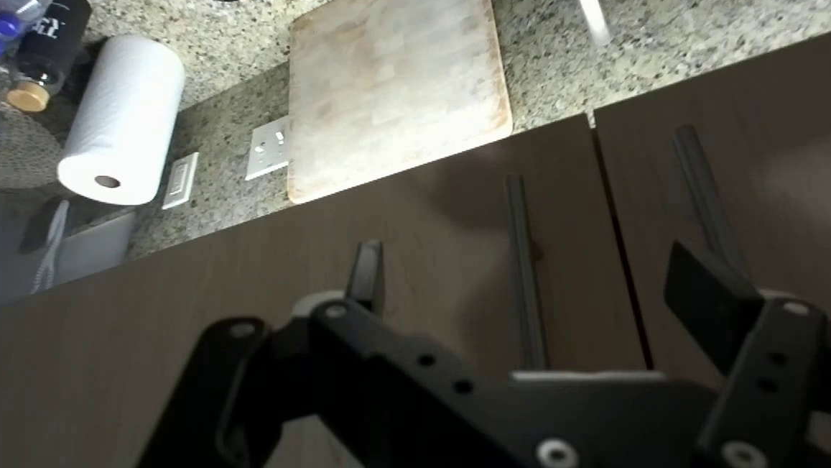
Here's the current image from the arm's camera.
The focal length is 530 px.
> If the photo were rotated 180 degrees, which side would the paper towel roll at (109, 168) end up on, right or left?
right
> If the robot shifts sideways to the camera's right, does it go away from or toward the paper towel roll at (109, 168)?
away from
